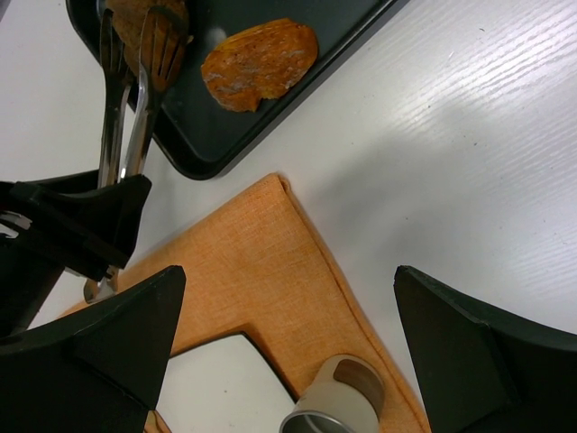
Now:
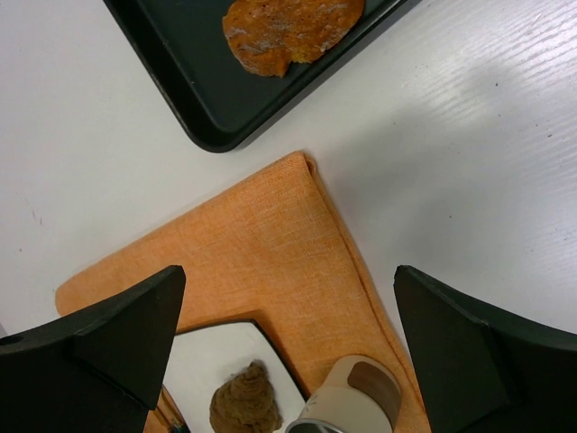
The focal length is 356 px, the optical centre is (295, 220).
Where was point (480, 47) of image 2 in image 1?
[412, 78]
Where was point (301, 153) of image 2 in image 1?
[276, 175]
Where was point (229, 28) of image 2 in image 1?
[207, 74]
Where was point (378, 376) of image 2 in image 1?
[360, 370]
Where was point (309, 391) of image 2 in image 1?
[299, 395]
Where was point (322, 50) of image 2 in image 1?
[286, 87]
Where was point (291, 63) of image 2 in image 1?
[262, 99]
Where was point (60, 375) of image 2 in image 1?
on the gripper
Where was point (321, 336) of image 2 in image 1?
[307, 340]
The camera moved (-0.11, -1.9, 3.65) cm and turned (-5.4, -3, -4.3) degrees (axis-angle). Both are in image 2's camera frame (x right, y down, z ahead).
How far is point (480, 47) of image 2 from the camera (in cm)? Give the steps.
In image 1: (412, 78)
Lens distortion: small
Without the rotation = (412, 78) rotated by (5.4, 3, 4.3) degrees = (451, 45)
Disparity in x = 451 - 480 = -29 px
Pixels from centre = 451 - 295 = 156 px
Depth = (focal length * move right - pixels from centre * move ahead) / disparity = (356 * (-0.11) - 156 * 3.65) / (-29) = (-39.16 - 569.4) / (-29) = -608.56 / (-29) = 21.0 cm
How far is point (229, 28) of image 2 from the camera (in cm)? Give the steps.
In image 1: (207, 74)
Lens distortion: small
Without the rotation = (207, 74) rotated by (5.4, 3, 4.3) degrees = (236, 29)
Disparity in x = 236 - 229 = 7 px, too small to triangulate
Depth ~ 24.9 cm
